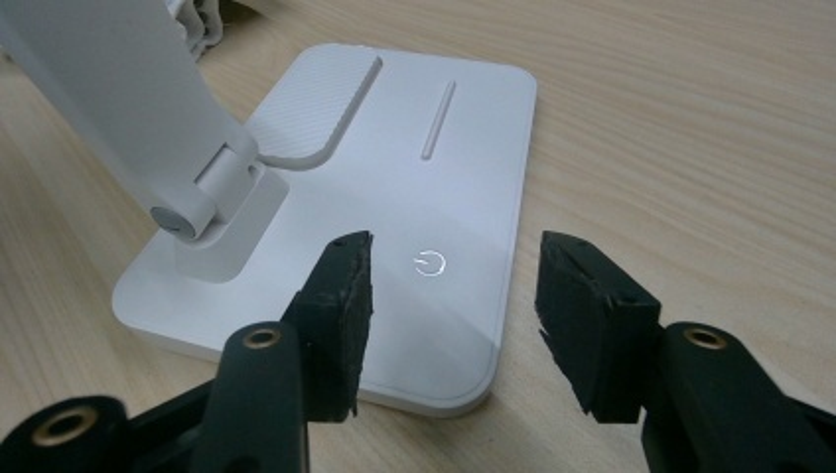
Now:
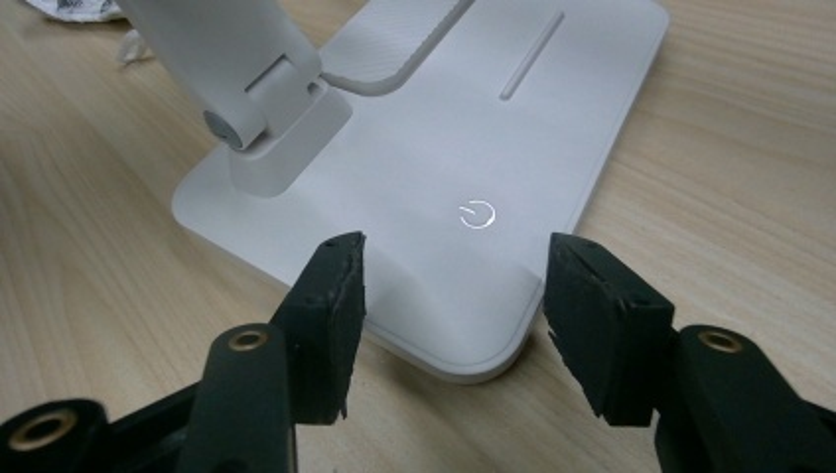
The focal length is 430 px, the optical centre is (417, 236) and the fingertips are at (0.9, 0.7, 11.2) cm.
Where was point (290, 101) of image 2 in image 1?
[236, 185]
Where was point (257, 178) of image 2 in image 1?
[210, 265]
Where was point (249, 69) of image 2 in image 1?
[196, 161]
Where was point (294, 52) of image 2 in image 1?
[234, 140]
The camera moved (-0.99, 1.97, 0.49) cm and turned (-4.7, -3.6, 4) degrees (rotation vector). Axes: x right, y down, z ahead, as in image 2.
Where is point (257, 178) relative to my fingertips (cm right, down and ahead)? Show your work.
In image 1: (210, 265)
Lens distortion: small
Corrected for the turn = (210, 265) rotated by (4.7, 3.6, -4) degrees = (244, 242)
Shift in y = 242 − 178 = 64 px
Pixels from centre = 242 − 236 = 6 px
Depth = (focal length × move down − pixels from centre × move ahead) / shift = (430 × 1.97 − 6 × 0.49) / 64 = (847.1 − 2.94) / 64 = 844.16 / 64 = 13.2 cm
Right of the camera = (x − centre x) × depth / focal length = (257 − 417) × 13.2 / 430 = -4.9 cm
Down from the camera = (y − centre y) × depth / focal length = (178 − 236) × 13.2 / 430 = -1.8 cm
Offset = (right, down, depth) − fingertips = (-4.9, -1.8, 13.2) − (0.9, 0.7, 11.2) = (-5.8, -2.5, 2.0) cm
Is that point where the fingertips would close? no
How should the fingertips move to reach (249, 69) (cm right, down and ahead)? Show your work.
In image 1: (196, 161)
Lens distortion: small
Corrected for the turn = (196, 161) rotated by (4.7, 3.6, -4) degrees = (220, 141)
Shift in y = 141 − 69 = 72 px
Pixels from centre = 141 − 236 = -95 px
Depth = (focal length × move down − pixels from centre × move ahead) / shift = (430 × 1.97 − (-95) × 0.49) / 72 = (847.1 − (-46.55)) / 72 = 893.65 / 72 = 12.4 cm
Right of the camera = (x − centre x) × depth / focal length = (249 − 417) × 12.4 / 430 = -4.8 cm
Down from the camera = (y − centre y) × depth / focal length = (69 − 236) × 12.4 / 430 = -4.8 cm
Offset = (right, down, depth) − fingertips = (-4.8, -4.8, 12.4) − (0.9, 0.7, 11.2) = (-5.7, -5.5, 1.2) cm
Is that point where the fingertips would close? no
